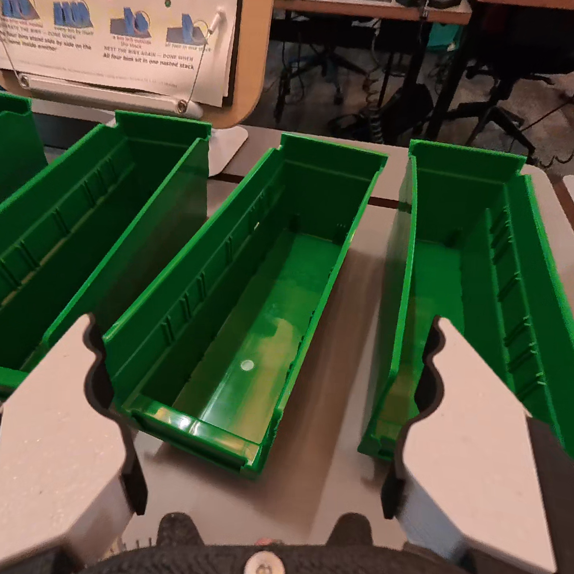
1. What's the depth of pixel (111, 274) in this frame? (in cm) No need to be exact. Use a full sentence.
In camera coordinates, pixel (111, 274) has a depth of 23 centimetres.
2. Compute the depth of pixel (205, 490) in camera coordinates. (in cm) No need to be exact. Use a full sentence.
From the viewpoint of this photo, pixel (205, 490) is 21 centimetres away.
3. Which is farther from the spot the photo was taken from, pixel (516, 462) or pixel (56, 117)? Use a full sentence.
Measured from the camera, the farther of pixel (516, 462) and pixel (56, 117) is pixel (56, 117).
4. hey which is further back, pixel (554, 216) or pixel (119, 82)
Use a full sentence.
When pixel (554, 216) and pixel (119, 82) are compared by camera distance, the farther is pixel (554, 216).
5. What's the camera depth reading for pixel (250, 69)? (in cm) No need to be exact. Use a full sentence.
The camera sees pixel (250, 69) at a depth of 39 centimetres.
